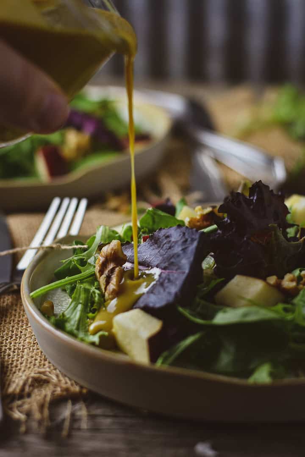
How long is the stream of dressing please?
Approximately 0.101 m
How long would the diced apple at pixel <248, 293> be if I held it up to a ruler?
Approximately 0.028 m
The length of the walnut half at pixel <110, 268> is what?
Approximately 0.028 m
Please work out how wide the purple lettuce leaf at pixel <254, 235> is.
Approximately 0.043 m
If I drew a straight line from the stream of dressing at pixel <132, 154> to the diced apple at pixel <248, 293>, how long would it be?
Approximately 0.084 m
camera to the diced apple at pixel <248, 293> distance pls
Approximately 0.333 m
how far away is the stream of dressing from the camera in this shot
Approximately 0.360 m
